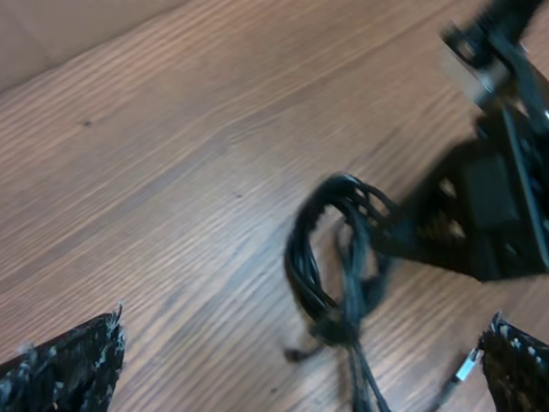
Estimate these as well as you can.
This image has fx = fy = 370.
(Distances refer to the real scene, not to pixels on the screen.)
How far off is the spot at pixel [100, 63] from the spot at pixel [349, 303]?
approx 339 millimetres
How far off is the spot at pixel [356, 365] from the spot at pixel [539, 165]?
approx 221 millimetres
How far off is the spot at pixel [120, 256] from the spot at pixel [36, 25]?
approx 219 millimetres
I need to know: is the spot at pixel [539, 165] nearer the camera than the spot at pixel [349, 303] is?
Yes
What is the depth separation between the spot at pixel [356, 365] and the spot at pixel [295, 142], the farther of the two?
I'd say 65 millimetres.
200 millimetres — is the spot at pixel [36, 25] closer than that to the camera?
No
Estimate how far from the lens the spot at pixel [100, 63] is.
Approximately 387 millimetres.
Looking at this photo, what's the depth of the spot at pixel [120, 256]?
The spot at pixel [120, 256] sits about 326 millimetres away.
